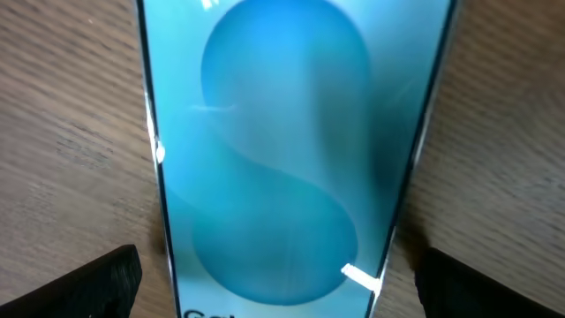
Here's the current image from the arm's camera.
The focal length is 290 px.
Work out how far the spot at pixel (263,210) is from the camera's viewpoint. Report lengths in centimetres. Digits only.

8.5

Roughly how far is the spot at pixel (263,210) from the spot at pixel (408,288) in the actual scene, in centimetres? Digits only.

6.2

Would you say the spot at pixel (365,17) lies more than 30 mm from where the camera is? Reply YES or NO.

YES.

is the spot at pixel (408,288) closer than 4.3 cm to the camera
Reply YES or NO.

NO.

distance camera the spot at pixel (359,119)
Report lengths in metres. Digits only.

0.074

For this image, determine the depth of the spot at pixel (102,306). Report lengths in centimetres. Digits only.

7.8

